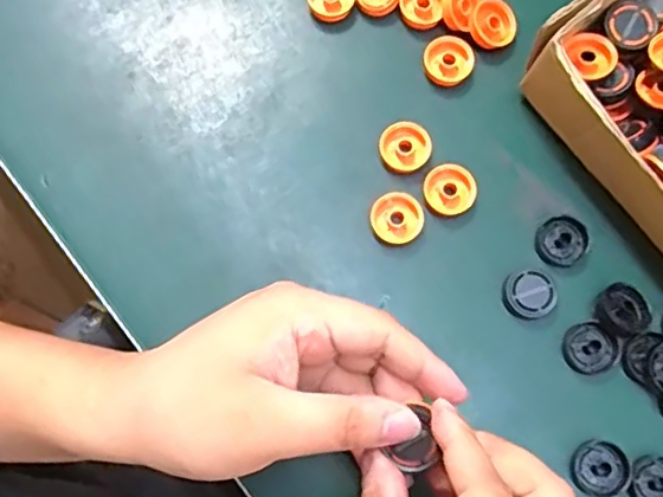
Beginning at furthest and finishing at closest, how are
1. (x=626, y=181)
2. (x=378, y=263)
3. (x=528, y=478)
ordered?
(x=378, y=263)
(x=626, y=181)
(x=528, y=478)

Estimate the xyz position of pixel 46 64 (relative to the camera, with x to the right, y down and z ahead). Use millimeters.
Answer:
(-153, -99, 368)

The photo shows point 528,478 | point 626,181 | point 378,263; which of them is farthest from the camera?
point 378,263

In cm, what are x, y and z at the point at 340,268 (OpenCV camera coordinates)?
(0.4, 1.0, 34.2)

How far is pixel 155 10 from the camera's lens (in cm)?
37.3

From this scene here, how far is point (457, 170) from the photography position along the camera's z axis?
0.345 meters

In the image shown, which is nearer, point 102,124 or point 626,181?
point 626,181

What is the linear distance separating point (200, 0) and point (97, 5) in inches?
2.21

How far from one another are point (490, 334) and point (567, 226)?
0.066 metres

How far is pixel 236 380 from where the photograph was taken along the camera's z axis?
25.5 cm

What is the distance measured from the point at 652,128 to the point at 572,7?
68 millimetres

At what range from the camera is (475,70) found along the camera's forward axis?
1.193ft

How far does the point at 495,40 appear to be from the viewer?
0.365m

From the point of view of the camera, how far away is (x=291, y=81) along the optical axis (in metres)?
0.367

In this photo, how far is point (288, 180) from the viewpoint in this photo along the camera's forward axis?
35.5 centimetres

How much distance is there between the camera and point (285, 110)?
36.3cm

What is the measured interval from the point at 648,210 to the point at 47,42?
316 millimetres

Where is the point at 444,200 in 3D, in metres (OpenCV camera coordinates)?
(0.057, -0.024, 0.346)

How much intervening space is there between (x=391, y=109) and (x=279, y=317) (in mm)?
150

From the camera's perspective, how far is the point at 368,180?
354 millimetres

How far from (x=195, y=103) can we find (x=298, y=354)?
0.531 feet

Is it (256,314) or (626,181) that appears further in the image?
(626,181)

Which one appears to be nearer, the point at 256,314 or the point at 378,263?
the point at 256,314
